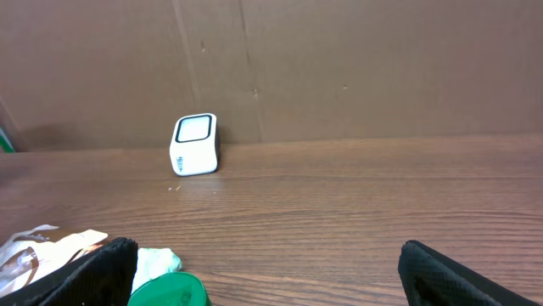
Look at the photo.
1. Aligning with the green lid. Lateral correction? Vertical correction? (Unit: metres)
left: 0.072 m, then down: 0.111 m
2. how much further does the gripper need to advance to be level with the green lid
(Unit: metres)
~0.074 m
